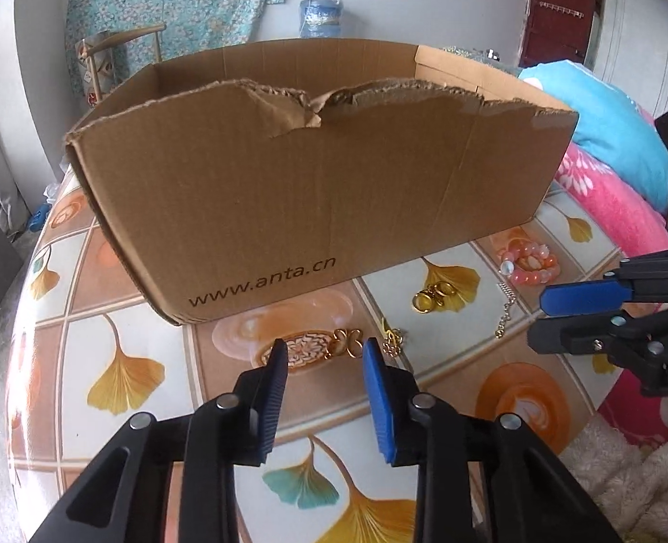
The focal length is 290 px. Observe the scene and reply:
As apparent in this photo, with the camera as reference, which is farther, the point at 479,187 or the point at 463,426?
the point at 479,187

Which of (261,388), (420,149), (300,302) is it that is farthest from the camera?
(300,302)

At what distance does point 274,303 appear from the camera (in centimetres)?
16.0

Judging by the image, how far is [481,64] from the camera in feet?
0.68

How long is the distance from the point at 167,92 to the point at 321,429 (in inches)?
12.01

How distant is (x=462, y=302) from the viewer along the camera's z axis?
0.546 ft

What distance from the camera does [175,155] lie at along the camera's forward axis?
0.08 m

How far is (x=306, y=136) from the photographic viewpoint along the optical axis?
9.3 cm

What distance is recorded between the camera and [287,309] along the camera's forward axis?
0.16 meters

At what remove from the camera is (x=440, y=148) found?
0.12 m

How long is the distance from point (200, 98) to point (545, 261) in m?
0.25

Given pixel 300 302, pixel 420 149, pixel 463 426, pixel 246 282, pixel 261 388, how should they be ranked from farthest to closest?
1. pixel 300 302
2. pixel 246 282
3. pixel 420 149
4. pixel 261 388
5. pixel 463 426

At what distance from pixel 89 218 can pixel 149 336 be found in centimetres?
16.8

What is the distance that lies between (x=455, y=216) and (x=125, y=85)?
0.22m

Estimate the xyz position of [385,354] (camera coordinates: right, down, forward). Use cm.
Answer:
(2.6, 4.2, 14.3)

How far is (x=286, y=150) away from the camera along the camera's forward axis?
0.09 meters

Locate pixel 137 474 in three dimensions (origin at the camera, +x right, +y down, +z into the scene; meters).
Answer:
(-0.046, 0.047, 0.044)

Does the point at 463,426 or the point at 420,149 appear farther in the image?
the point at 420,149

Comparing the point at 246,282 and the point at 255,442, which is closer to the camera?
the point at 255,442

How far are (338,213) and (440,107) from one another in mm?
65

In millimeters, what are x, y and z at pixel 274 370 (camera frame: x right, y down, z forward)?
(-21, 35, 97)

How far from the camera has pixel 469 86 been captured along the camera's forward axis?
0.769 ft

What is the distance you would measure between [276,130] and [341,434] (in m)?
0.12
